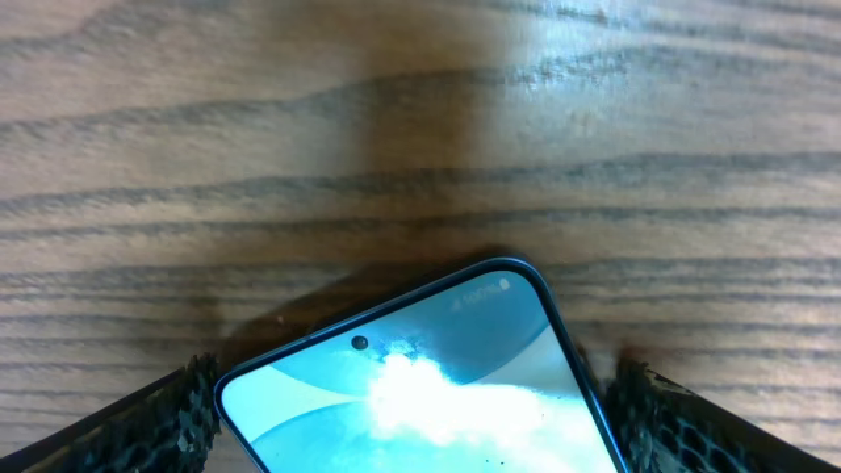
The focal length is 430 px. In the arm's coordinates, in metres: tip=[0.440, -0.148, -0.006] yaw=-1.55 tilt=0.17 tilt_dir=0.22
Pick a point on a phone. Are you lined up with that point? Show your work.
Phone: at (439, 385)
Spot straight below the gripper: (417, 388)
Error right in the picture ~ 0.004 m
Error up in the picture ~ 0.004 m
Picture right, in the arm's axes = (cos(yaw), sin(yaw)) = (cos(-1.55), sin(-1.55)) = (0.021, -1.000)
Picture up, in the arm's axes = (-sin(yaw), cos(yaw)) = (1.000, 0.021)
Move = error right * picture right + error up * picture up = 0.004 * (0.021, -1.000) + 0.004 * (1.000, 0.021) = (0.004, -0.004) m
Goal = tip + move = (0.440, -0.148) + (0.004, -0.004) = (0.444, -0.152) m
Length of the move = sqrt(0.004**2 + (-0.004)**2) = 0.006 m
Lined up (within 0.02 m)? 0.006 < 0.02, so yes
